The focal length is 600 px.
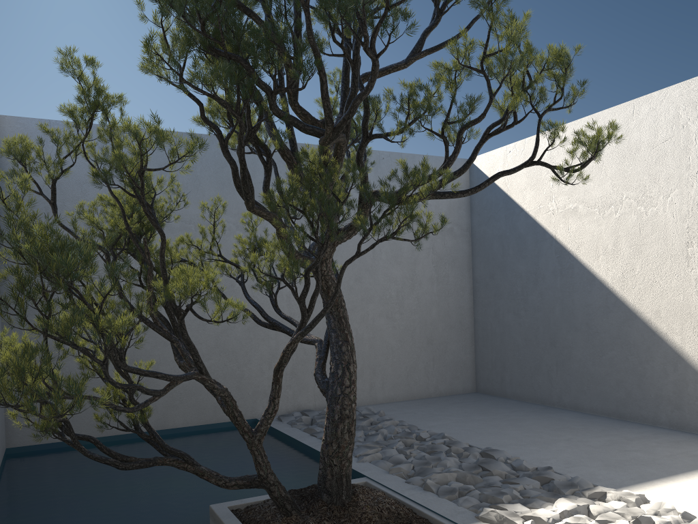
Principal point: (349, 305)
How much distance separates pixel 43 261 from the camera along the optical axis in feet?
5.32

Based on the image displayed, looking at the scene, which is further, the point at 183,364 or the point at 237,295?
the point at 237,295

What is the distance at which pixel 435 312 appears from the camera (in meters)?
6.89

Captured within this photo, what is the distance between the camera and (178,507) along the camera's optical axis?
351cm

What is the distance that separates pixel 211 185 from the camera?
576 centimetres

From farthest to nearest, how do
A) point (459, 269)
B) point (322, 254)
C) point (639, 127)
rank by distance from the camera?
point (459, 269) > point (639, 127) > point (322, 254)

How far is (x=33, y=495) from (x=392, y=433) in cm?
266

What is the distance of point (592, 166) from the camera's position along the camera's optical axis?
552 cm

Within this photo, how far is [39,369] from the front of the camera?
1.55 meters

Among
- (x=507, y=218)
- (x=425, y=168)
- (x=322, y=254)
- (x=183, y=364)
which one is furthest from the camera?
(x=507, y=218)

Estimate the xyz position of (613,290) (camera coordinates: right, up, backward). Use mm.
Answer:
(2349, 137, -5361)

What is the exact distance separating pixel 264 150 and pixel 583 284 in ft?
12.8

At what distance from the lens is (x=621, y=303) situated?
17.3 feet

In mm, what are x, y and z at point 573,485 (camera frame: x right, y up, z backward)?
(1282, -1024, -3441)

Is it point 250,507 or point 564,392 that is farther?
point 564,392

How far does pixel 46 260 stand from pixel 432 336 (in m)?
5.59

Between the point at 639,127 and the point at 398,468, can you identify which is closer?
the point at 398,468

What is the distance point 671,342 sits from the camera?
192 inches

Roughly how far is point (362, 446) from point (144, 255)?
2.44 metres

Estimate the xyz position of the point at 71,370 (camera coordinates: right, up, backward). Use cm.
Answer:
(-240, -56, -521)

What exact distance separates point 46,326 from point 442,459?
3057mm

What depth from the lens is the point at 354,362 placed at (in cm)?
310

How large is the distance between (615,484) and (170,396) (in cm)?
381
